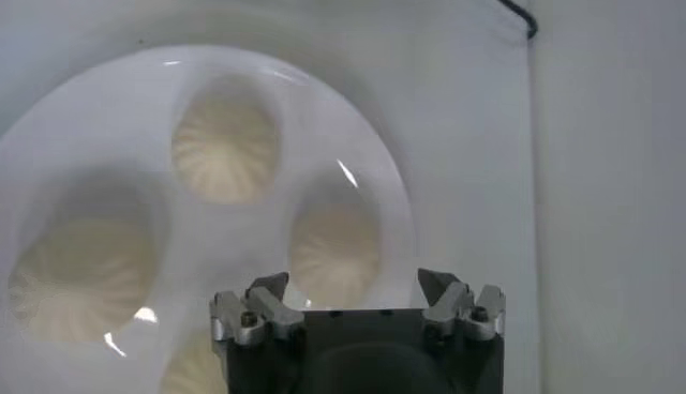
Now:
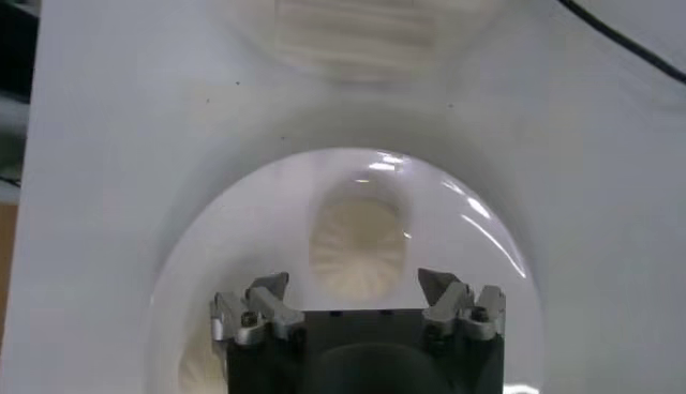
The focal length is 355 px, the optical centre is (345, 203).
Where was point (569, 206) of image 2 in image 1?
[438, 120]
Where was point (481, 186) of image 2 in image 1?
[356, 98]
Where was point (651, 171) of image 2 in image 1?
[504, 92]
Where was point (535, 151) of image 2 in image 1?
[405, 68]
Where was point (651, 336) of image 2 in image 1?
[511, 236]
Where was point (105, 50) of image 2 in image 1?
out of view
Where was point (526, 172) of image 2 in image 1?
[398, 88]
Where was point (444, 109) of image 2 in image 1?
[316, 23]
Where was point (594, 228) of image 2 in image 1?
[460, 141]
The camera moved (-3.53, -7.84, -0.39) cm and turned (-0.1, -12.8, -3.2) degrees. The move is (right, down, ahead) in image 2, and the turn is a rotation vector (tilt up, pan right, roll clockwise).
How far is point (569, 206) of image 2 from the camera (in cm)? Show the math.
Match in image 1: (438, 120)
Lens distortion: small
With the camera's turn undone = (438, 120) rotated by (0.1, 12.8, 3.2) degrees = (535, 120)
Parallax in y = 120 − 206 = -86 px
Pixels from centre = 120 − 203 = -83 px
Depth = (focal length × move down − pixels from centre × move ahead) ÷ parallax = (355 × (-7.84) − (-83) × (-0.39)) ÷ (-86) = (-2783.2 − 32.37) ÷ (-86) = -2815.57 ÷ (-86) = 32.7 cm
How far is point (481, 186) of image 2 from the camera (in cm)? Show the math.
Match in image 1: (356, 98)
Lens distortion: small
With the camera's turn undone = (356, 98) rotated by (0.1, 12.8, 3.2) degrees = (443, 97)
Parallax in y = 97 − 186 = -89 px
Pixels from centre = 97 − 203 = -106 px
Depth = (focal length × move down − pixels from centre × move ahead) ÷ parallax = (355 × (-7.84) − (-106) × (-0.39)) ÷ (-89) = (-2783.2 − 41.34) ÷ (-89) = -2824.54 ÷ (-89) = 31.7 cm
